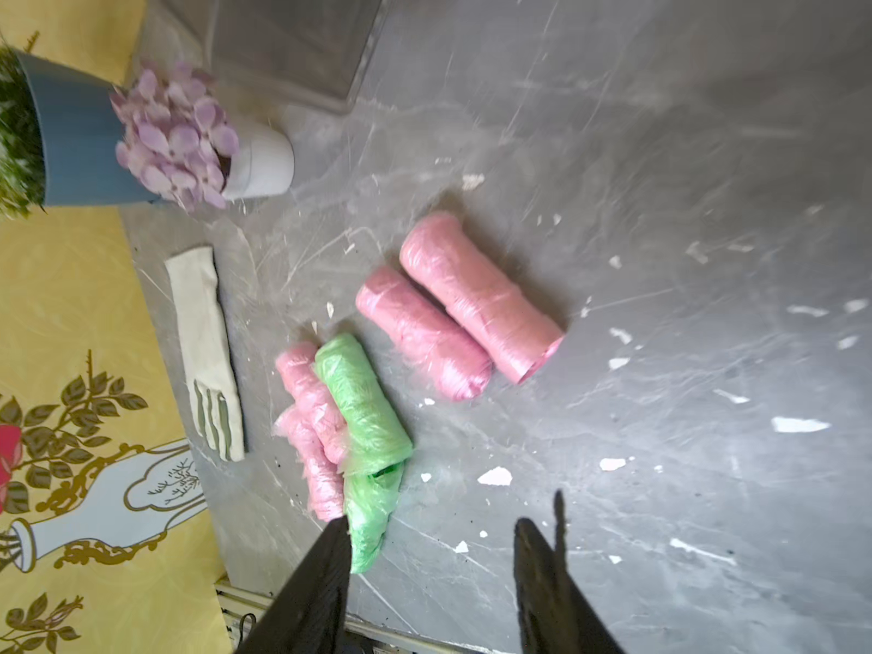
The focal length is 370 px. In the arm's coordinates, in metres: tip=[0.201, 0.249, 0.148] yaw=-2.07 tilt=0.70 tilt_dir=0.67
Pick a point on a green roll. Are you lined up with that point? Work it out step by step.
Green roll: at (372, 503)
Going straight down, the gripper lands at: (584, 382)
Offset right in the picture ≈ -0.127 m
Offset up in the picture ≈ -0.105 m
Picture right, in the arm's axes = (cos(yaw), sin(yaw)) = (cos(-2.07), sin(-2.07)) = (-0.479, -0.878)
Picture up, in the arm's axes = (-sin(yaw), cos(yaw)) = (0.878, -0.479)
Move = offset right × picture right + offset up × picture up = -0.127 × (-0.479, -0.878) + (-0.105) × (0.878, -0.479) = (-0.031, 0.162) m
Goal = tip + move = (0.201, 0.249) + (-0.031, 0.162) = (0.170, 0.411) m
Length of the move = √((-0.031)² + 0.162²) = 0.165 m
Lined up (within 0.02 m)? 0.165 ≥ 0.02, so no
